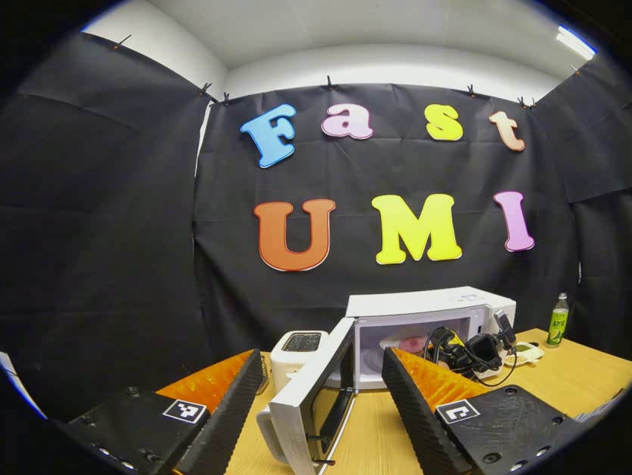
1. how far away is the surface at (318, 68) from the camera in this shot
Maybe 1.045 m.
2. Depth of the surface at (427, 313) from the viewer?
0.432 m from the camera.
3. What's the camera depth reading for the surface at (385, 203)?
Approximately 0.878 m.
